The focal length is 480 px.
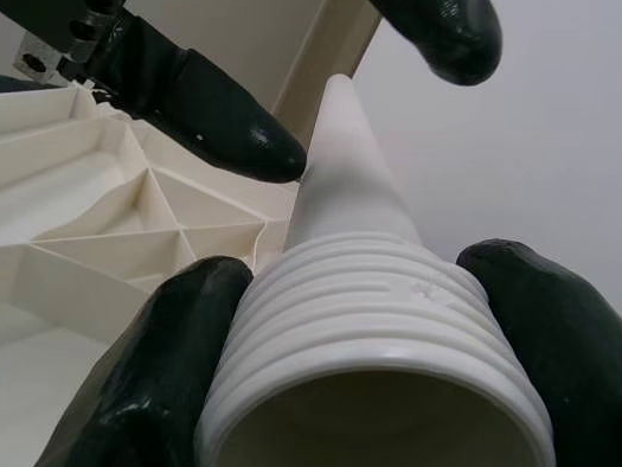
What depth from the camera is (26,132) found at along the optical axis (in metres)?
0.352

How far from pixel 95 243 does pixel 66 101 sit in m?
0.232

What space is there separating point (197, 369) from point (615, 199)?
493mm

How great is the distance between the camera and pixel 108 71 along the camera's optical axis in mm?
126

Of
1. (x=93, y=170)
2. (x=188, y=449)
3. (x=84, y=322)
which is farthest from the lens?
(x=93, y=170)

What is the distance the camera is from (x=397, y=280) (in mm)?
67

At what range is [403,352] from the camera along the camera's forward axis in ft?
0.178

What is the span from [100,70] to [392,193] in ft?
0.272

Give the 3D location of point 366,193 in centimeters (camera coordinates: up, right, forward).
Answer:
(1.0, 1.4, 12.5)

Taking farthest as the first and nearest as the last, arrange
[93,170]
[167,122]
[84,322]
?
[93,170]
[84,322]
[167,122]

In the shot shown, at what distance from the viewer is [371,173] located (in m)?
0.144

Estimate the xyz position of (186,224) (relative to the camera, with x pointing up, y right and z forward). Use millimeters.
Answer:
(8, -100, 388)

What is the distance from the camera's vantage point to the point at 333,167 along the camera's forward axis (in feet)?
0.505

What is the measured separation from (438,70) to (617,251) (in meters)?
0.452

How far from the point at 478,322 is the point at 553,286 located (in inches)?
0.54

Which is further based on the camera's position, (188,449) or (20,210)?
(20,210)

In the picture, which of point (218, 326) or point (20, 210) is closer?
point (218, 326)

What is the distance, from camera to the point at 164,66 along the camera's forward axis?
0.138m

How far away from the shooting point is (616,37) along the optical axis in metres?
0.437

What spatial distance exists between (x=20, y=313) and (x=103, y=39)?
6.24 inches

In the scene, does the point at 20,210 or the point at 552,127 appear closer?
the point at 20,210

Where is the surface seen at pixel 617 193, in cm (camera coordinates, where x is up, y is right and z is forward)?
(3.7, 28.9, 44.9)

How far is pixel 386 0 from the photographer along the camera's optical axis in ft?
0.279
